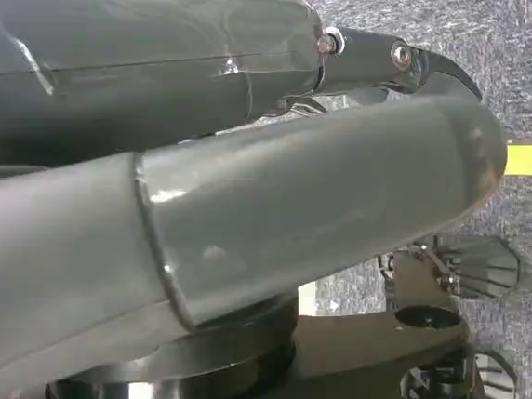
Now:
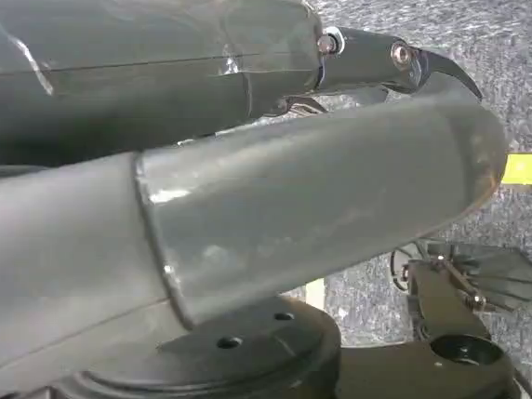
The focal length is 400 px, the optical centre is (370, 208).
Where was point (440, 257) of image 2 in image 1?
[423, 246]
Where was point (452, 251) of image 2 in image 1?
[436, 241]
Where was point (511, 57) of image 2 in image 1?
[488, 52]
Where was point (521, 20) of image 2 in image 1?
[496, 17]
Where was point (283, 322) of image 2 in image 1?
hidden
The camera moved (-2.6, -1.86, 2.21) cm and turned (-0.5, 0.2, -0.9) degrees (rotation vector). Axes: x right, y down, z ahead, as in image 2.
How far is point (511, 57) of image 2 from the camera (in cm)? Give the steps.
In image 1: (488, 52)
Lens distortion: small
Corrected for the turn = (488, 52) rotated by (0.5, -0.2, 0.9) degrees = (489, 50)
Disparity in x = 489 - 511 = -22 px
Pixels from centre = 489 - 370 = 119 px
Depth = (focal length * move right - pixels from centre * move ahead) / disparity = (400 * (-2.6) - 119 * 2.21) / (-22) = (-1040 - 262.99) / (-22) = -1302.99 / (-22) = 59.2 cm
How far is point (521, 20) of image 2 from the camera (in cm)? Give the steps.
In image 1: (496, 17)
Lens distortion: small
Corrected for the turn = (496, 17) rotated by (0.5, -0.2, 0.9) degrees = (498, 15)
Disparity in x = 498 - 521 = -23 px
Pixels from centre = 498 - 370 = 128 px
Depth = (focal length * move right - pixels from centre * move ahead) / disparity = (400 * (-2.6) - 128 * 2.21) / (-23) = (-1040 - 282.88) / (-23) = -1322.88 / (-23) = 57.5 cm
